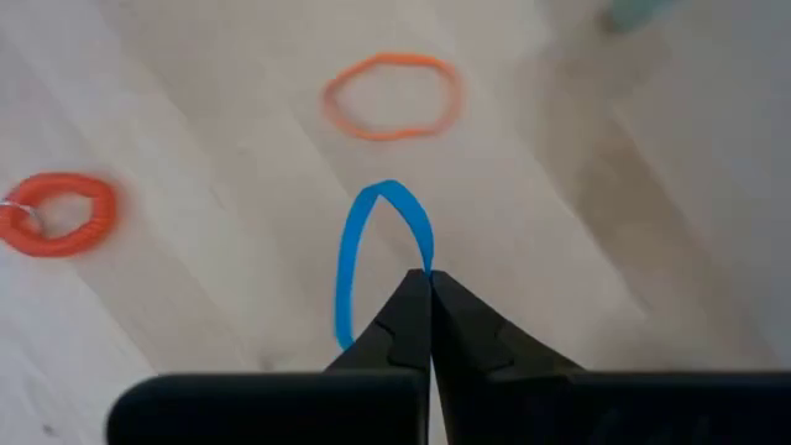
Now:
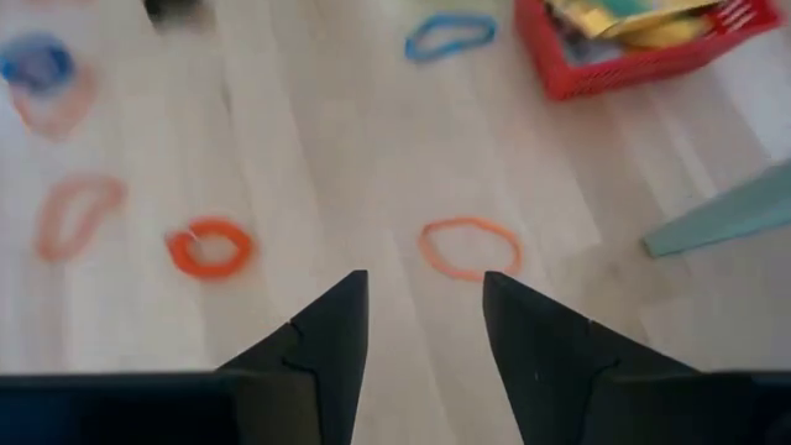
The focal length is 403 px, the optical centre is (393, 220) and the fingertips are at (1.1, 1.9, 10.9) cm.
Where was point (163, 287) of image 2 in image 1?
[20, 281]
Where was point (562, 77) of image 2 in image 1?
out of view
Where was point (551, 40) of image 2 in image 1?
out of view
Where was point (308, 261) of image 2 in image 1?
[195, 182]
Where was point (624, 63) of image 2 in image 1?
out of view
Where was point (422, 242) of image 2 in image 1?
[329, 109]
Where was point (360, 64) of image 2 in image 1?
out of view
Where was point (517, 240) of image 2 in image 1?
[447, 67]
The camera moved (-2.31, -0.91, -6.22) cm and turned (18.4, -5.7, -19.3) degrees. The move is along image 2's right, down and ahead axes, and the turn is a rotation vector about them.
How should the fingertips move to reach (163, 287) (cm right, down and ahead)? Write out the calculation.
Same point in image 1: (20, 281)
Lens distortion: small
Without the rotation = (20, 281) rotated by (-18.4, 5.7, 19.3) degrees = (52, 288)
Shift in x = 52 - 163 = -111 px
Pixels from centre = 52 - 393 = -341 px
Depth = (focal length * move right - pixels from centre * move ahead) / shift = (403 * (-2.31) - (-341) * (-6.22)) / (-111) = (-930.93 - 2121.02) / (-111) = -3051.95 / (-111) = 27.5 cm
Right of the camera: about -15.9 cm
Down from the camera: about 4.6 cm
From the fingertips = (right, down, depth) - fingertips = (-15.9, 4.6, 27.5) - (1.1, 1.9, 10.9) = (-17.0, 2.7, 16.6) cm
If I closed now, would that point be between the fingertips? no
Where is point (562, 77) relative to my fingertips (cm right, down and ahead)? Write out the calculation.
Same point in image 1: out of view, so can't triangulate
Depth: about 27.1 cm
Right of the camera: about 11.5 cm
Down from the camera: about -9.7 cm
From the fingertips = (right, down, depth) - fingertips = (11.5, -9.7, 27.1) - (1.1, 1.9, 10.9) = (10.4, -11.6, 16.2) cm
If I closed now, would that point be between the fingertips? no
